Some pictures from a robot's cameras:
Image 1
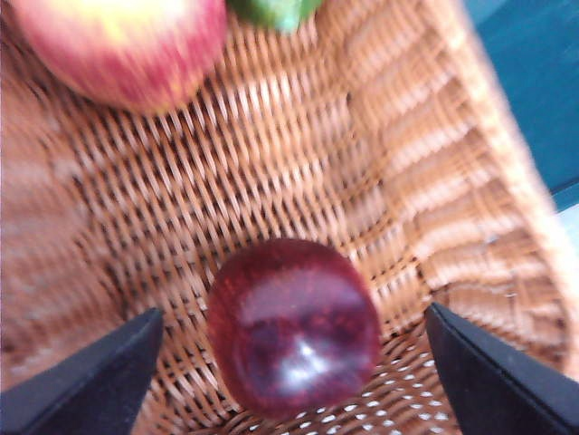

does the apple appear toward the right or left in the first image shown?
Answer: left
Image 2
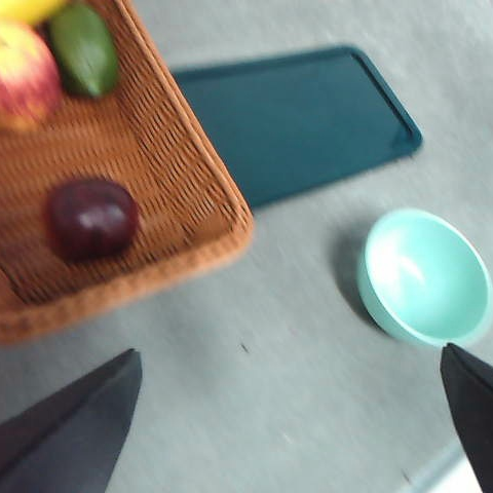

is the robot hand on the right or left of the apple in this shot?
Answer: right
